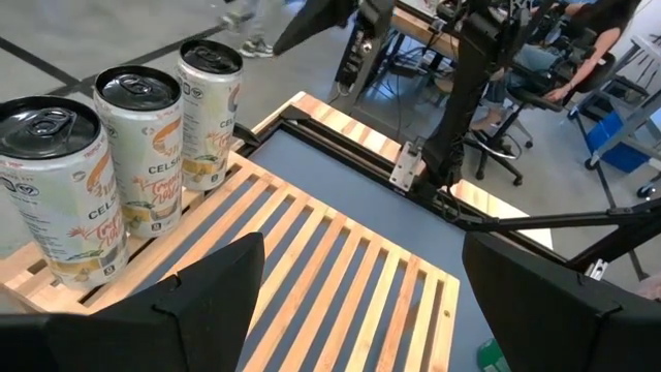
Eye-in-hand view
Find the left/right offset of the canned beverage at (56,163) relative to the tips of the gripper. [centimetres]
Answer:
17.1cm left
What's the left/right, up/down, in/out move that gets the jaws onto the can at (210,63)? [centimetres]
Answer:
11.7cm left, 5.9cm up, 20.6cm forward
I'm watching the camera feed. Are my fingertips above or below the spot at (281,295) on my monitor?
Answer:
above
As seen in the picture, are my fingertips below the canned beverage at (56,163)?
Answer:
yes
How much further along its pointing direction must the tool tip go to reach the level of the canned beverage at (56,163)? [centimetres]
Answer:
approximately 8.7cm
